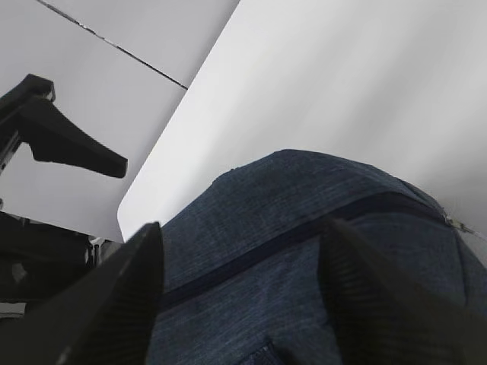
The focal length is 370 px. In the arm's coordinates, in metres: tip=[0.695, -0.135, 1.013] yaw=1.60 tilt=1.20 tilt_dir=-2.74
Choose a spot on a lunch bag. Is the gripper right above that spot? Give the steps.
Lunch bag: pixel (305, 198)
Spot straight below the gripper: (464, 346)
Offset right in the picture ≈ -0.010 m
Offset up in the picture ≈ 0.048 m
Picture right, in the arm's axes = (cos(yaw), sin(yaw)) = (cos(1.60), sin(1.60)) = (-0.029, 1.000)
Picture up, in the arm's axes = (-sin(yaw), cos(yaw)) = (-1.000, -0.029)
Move = offset right × picture right + offset up × picture up = -0.010 × (-0.029, 1.000) + 0.048 × (-1.000, -0.029) = (-0.048, -0.011) m
Goal = tip + move = (0.695, -0.135) + (-0.048, -0.011) = (0.647, -0.146) m
Length of the move = √((-0.048)² + (-0.011)²) = 0.049 m
Lined up (within 0.02 m)? 0.049 ≥ 0.02, so no
